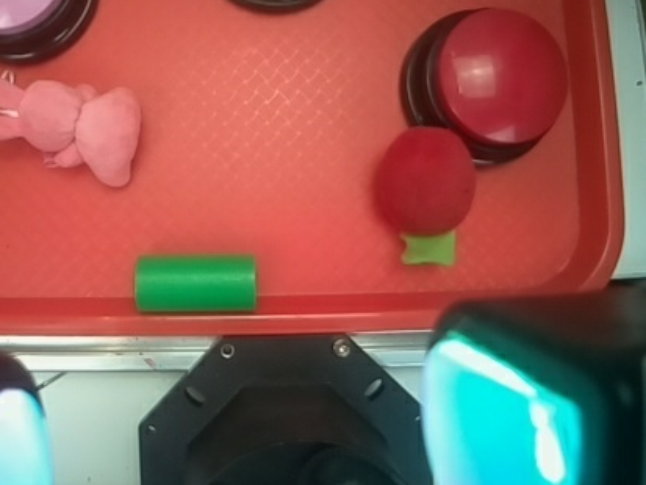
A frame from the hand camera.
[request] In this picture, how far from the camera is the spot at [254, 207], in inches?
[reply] The camera is 11.2 in from the spot at [254, 207].
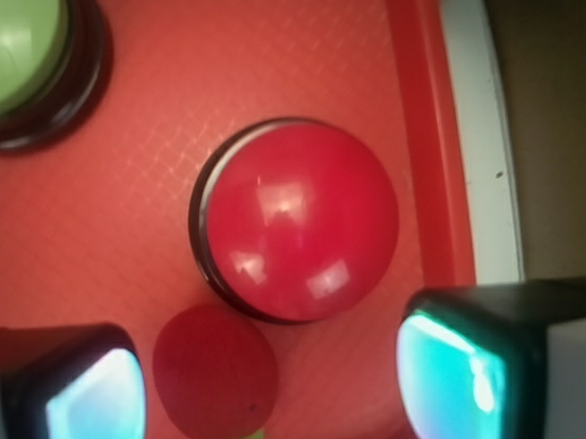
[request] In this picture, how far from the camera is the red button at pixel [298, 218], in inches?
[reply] The camera is 4.7 in from the red button at pixel [298, 218].
